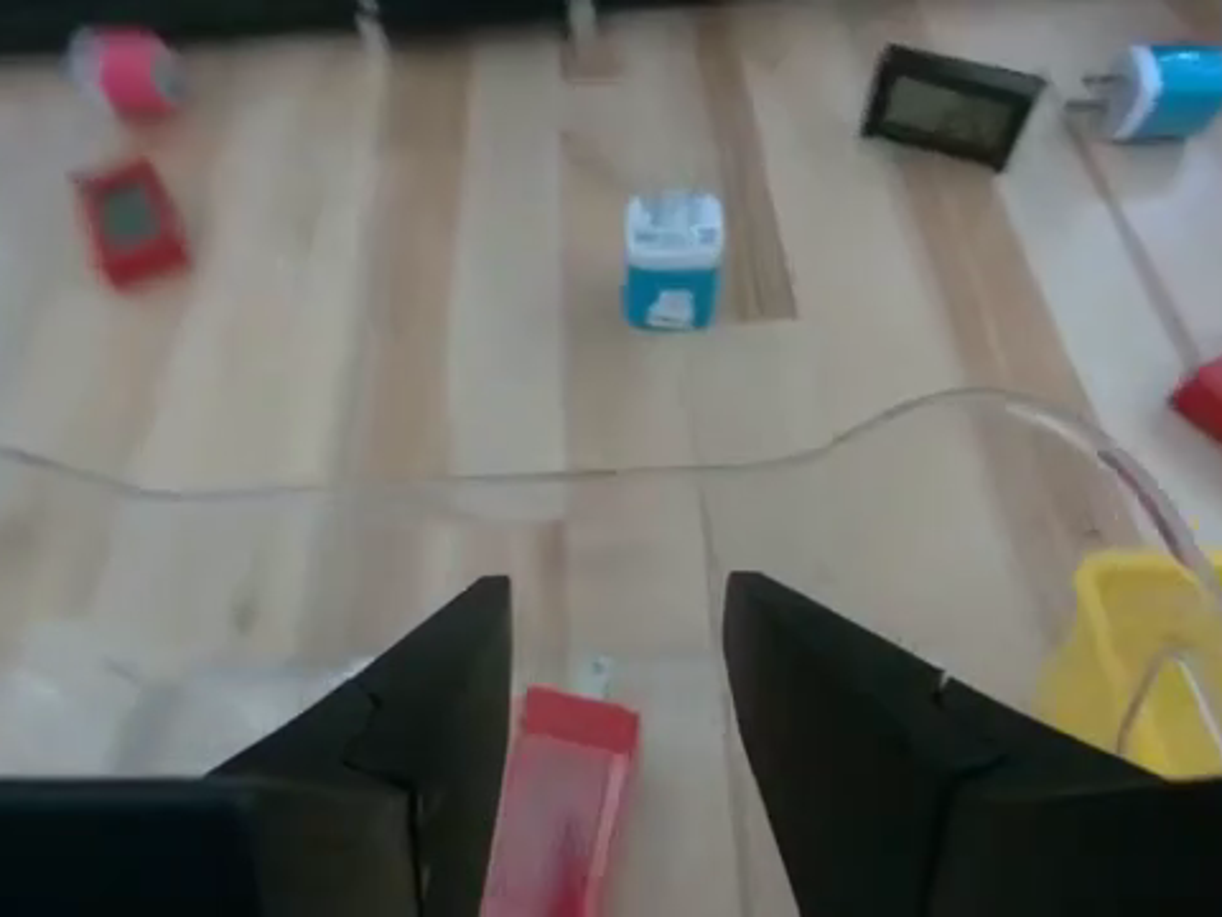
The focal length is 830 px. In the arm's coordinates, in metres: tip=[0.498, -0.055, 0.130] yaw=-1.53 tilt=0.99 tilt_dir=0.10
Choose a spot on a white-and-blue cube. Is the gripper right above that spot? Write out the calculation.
White-and-blue cube: at (673, 263)
Spot straight below the gripper: (646, 841)
Gap right in the picture ≈ 0.023 m
Gap up in the picture ≈ 0.177 m
Picture right, in the arm's axes = (cos(yaw), sin(yaw)) = (cos(-1.53), sin(-1.53)) = (0.041, -0.999)
Picture up, in the arm's axes = (-sin(yaw), cos(yaw)) = (0.999, 0.041)
Move = gap right × picture right + gap up × picture up = 0.023 × (0.041, -0.999) + 0.177 × (0.999, 0.041) = (0.178, -0.016) m
Target = tip + move = (0.498, -0.055) + (0.178, -0.016) = (0.676, -0.071) m
Distance to move = √(0.178² + (-0.016)²) = 0.179 m
Lined up (within 0.02 m)? 0.179 ≥ 0.02, so no
